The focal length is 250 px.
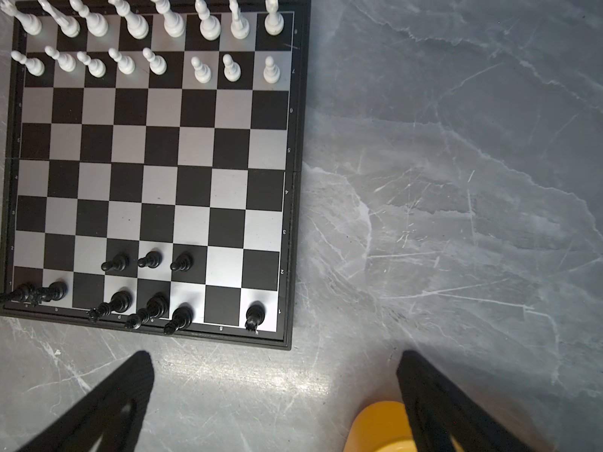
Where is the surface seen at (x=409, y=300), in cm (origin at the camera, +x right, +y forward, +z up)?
(10.4, 26.4, -6.7)

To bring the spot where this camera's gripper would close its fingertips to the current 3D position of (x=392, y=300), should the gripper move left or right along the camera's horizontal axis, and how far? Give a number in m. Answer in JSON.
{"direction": "right", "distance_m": 0.100}

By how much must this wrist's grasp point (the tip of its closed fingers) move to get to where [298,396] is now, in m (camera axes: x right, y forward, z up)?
(0.007, 0.170, -0.115)

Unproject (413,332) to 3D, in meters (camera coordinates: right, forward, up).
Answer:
(0.107, 0.264, -0.097)

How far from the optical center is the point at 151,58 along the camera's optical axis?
0.22 meters

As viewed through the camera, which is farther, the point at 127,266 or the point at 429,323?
the point at 429,323

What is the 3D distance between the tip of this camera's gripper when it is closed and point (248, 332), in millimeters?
162

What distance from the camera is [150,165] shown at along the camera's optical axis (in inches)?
9.39

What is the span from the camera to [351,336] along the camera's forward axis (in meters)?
0.26

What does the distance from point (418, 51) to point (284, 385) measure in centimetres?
34.2

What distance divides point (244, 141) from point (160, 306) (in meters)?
0.17

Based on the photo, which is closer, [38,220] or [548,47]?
[38,220]

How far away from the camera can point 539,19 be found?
0.26 m

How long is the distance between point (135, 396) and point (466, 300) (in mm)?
281

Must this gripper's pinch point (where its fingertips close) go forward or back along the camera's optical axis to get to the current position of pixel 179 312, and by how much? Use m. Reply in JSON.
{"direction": "forward", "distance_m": 0.141}

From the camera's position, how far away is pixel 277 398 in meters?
0.27

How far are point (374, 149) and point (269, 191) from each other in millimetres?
113

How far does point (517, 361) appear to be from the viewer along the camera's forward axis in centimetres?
26.5

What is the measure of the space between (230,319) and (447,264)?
216 mm

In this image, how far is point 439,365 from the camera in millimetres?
265

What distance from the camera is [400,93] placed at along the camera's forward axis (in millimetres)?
260

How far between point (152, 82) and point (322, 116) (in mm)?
174

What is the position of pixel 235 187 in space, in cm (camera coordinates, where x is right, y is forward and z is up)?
(-6.5, 24.0, 3.5)

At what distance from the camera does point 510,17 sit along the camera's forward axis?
26.0cm

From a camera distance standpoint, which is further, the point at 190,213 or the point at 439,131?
the point at 439,131
